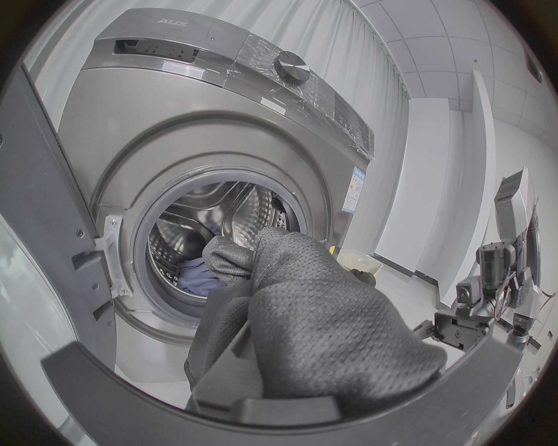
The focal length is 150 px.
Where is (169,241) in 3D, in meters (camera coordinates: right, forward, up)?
(-0.368, 0.436, -0.063)

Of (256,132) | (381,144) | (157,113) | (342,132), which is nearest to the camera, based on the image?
(157,113)

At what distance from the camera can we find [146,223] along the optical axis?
15.2 cm

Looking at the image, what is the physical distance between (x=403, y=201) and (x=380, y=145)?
3.399ft

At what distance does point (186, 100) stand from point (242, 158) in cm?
10.5

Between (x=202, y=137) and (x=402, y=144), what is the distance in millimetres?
2775

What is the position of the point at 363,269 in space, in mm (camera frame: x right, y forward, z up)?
(549, 887, -308)

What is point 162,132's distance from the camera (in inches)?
5.24

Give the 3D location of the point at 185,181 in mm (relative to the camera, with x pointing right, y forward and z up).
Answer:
(-115, 165, 51)

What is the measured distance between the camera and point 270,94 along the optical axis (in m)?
0.171

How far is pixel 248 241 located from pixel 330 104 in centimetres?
52.5

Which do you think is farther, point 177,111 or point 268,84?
point 268,84

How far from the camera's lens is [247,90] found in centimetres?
15.6

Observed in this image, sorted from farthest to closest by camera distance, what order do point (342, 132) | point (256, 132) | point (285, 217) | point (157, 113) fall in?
point (285, 217) → point (342, 132) → point (256, 132) → point (157, 113)

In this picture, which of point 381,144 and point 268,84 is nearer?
point 268,84

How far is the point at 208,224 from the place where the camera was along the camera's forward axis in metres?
0.464

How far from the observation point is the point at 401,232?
1.856m

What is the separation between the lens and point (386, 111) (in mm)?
1276

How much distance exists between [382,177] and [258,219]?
5.764 ft

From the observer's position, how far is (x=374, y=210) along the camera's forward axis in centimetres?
172.2

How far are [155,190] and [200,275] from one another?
0.928 ft

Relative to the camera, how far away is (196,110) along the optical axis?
13.7cm

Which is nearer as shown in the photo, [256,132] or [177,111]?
[177,111]
